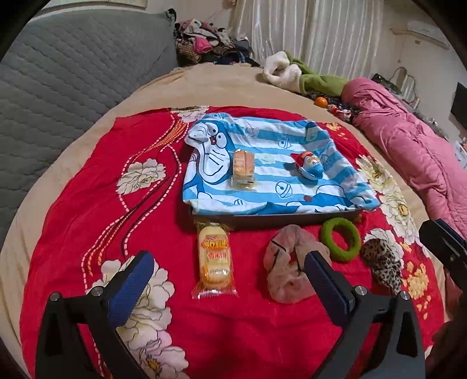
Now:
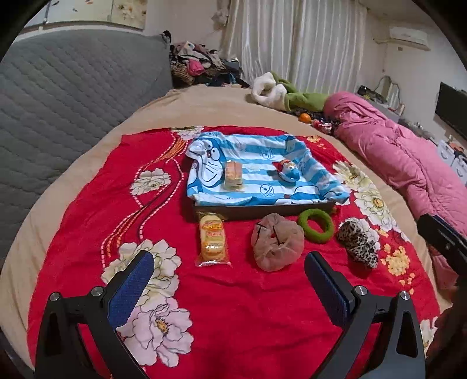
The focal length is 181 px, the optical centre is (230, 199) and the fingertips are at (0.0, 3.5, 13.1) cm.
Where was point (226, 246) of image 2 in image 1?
[232, 270]
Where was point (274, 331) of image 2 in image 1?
[284, 375]
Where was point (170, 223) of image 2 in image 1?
[161, 234]
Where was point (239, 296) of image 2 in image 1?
[245, 334]
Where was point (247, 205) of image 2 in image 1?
[260, 213]
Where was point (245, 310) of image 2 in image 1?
[252, 352]
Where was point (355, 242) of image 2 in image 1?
[383, 264]
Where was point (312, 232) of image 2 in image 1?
[336, 250]
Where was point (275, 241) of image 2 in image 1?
[296, 268]
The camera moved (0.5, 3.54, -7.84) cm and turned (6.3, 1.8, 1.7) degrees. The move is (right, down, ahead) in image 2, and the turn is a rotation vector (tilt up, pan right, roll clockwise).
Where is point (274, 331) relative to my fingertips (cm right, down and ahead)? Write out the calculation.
Same point in image 1: (284, 375)
Lens distortion: too large to triangulate
Depth by eye ≈ 17.8 cm
Right of the camera ≈ 5.5 cm
Down from the camera ≈ 16.6 cm
Offset = (right, down, depth) - fingertips = (5.5, 16.6, 17.8) - (0.0, 3.5, 13.1) = (5.5, 13.1, 4.7) cm
Would closing now pinch that exact spot? no
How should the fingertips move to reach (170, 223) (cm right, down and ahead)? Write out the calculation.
Same point in image 1: (161, 234)
Lens distortion: small
With the camera's turn undone = (161, 234) rotated by (-6.3, -1.8, -1.7) degrees = (154, 258)
Disparity in y = 258 - 223 = 35 px
Pixels from centre = 258 - 199 = 59 px
Depth = (focal length · move down - pixels from centre · move ahead) / disparity = (181 · 3.54 - 59 · (-7.84)) / 35 = (640.74 - (-462.56)) / 35 = 1103.3 / 35 = 31.5 cm
Right of the camera ≈ -11.0 cm
Down from the camera ≈ 4.2 cm
Offset = (right, down, depth) - fingertips = (-11.0, 4.2, 31.5) - (0.0, 3.5, 13.1) = (-11.0, 0.7, 18.4) cm
Would closing now pinch that exact spot? no
